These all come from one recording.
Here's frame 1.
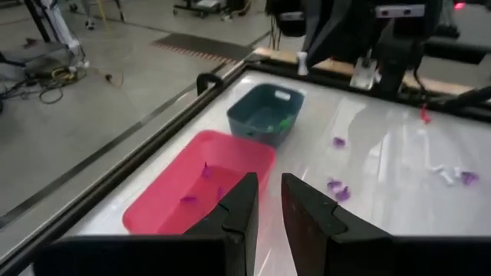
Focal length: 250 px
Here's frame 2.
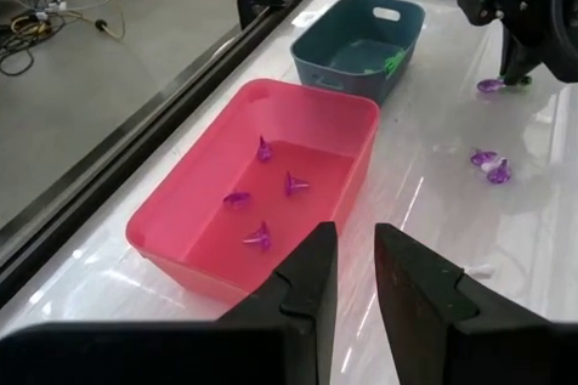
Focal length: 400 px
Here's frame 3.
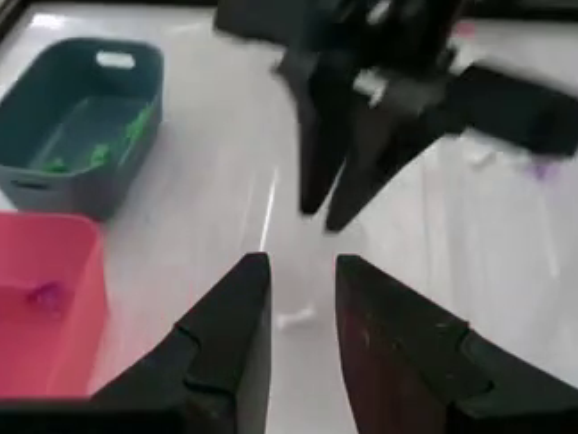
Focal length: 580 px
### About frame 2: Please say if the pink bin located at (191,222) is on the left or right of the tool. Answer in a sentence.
The answer is left.

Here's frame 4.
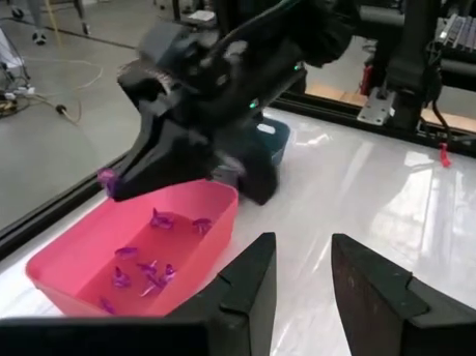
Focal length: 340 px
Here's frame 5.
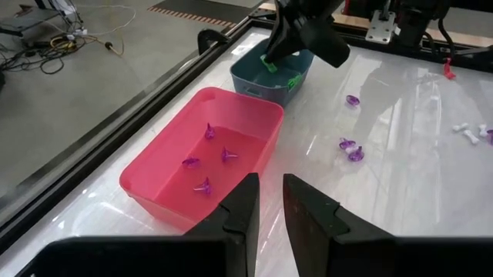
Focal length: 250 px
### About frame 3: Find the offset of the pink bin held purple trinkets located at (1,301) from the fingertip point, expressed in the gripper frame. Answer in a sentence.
The pink bin held purple trinkets located at (1,301) is 0.171 meters to the left, 0.143 meters down and 0.221 meters forward.

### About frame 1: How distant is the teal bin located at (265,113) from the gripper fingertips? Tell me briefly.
About 0.429 meters from the teal bin located at (265,113).

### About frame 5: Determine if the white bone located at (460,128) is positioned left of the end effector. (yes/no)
No.

